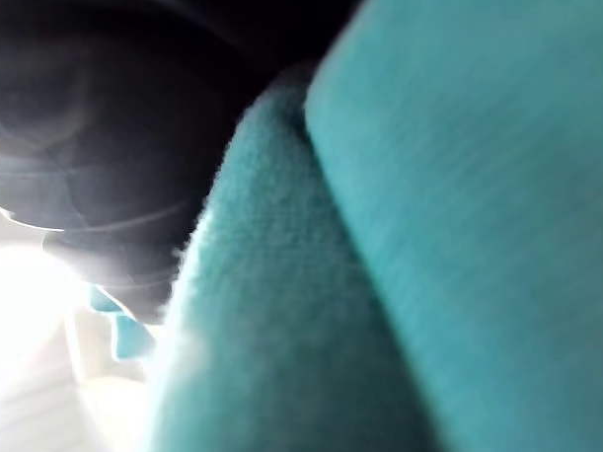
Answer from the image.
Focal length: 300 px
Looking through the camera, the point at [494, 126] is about 0.053 metres away.
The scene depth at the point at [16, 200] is 0.072 metres.
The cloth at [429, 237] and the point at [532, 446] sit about 0.049 metres from each other.
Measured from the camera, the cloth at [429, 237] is 0.059 metres away.
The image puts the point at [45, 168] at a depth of 0.065 metres.
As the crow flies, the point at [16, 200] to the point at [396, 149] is 0.092 metres.
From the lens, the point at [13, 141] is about 0.060 metres away.
